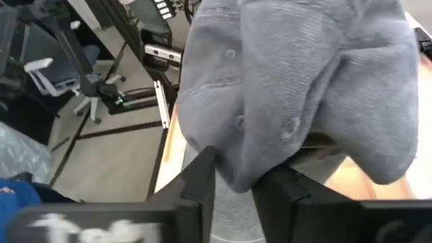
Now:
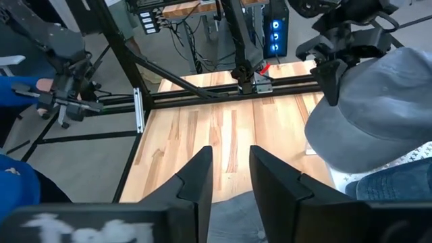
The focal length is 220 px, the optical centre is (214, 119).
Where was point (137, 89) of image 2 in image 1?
[158, 82]
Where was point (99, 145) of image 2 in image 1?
[130, 137]
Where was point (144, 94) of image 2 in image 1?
[165, 86]
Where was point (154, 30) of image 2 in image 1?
[170, 15]
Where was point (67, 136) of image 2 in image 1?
[101, 130]
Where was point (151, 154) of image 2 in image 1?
[179, 150]
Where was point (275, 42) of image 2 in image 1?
hidden
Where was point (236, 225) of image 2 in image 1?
hidden
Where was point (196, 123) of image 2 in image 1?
hidden
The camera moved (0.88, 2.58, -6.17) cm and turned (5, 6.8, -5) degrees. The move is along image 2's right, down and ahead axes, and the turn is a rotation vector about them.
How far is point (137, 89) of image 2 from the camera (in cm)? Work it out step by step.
Match in image 1: (158, 82)
Lens distortion: small
With the camera's turn undone = (158, 82) rotated by (-5, -6.8, 5) degrees = (133, 94)
Shift in y = 94 - 89 = 5 px, too small to triangulate
Depth ~ 74.9 cm
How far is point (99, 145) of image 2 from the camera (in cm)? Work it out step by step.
Match in image 1: (130, 137)
Lens distortion: small
With the camera's turn undone = (130, 137) rotated by (-5, -6.8, 5) degrees = (95, 149)
Shift in x = 95 - 99 = -4 px, too small to triangulate
Depth ~ 196.2 cm
